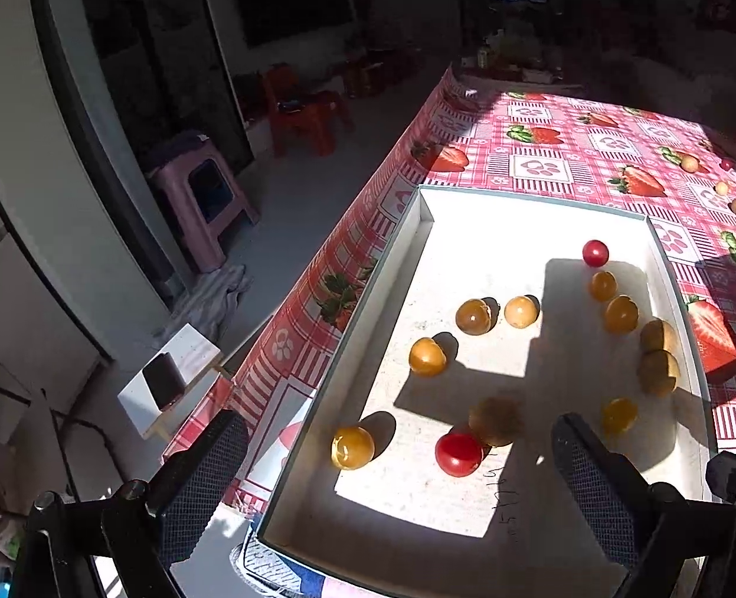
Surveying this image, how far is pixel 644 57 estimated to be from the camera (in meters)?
1.550

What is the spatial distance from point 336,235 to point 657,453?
245 millimetres

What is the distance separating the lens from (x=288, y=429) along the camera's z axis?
0.190 metres

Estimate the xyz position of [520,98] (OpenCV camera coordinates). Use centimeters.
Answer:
(28.6, -39.1, 58.5)

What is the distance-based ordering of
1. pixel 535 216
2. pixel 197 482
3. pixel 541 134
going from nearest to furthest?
pixel 197 482, pixel 535 216, pixel 541 134

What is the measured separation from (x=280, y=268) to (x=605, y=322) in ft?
3.766

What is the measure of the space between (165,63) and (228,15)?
2.666 feet

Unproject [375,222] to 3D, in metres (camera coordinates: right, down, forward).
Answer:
(0.006, -0.064, 0.302)

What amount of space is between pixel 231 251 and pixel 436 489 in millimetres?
1379

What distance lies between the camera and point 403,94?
261.2cm

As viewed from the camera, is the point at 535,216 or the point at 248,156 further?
the point at 248,156

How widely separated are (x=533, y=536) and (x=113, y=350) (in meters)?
1.299

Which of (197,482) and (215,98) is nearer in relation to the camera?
(197,482)

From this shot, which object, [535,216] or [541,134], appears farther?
[541,134]

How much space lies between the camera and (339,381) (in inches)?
7.70

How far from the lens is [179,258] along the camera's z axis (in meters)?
1.184

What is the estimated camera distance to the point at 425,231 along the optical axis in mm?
309

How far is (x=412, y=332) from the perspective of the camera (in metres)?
0.233

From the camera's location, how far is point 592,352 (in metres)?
0.195

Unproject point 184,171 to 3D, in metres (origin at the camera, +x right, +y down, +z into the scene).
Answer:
(-0.660, -0.453, 1.128)

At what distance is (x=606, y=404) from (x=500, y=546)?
3.97 inches

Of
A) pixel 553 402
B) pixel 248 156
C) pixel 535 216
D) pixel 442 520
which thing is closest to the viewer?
pixel 442 520

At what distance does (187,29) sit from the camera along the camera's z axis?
1.232 meters
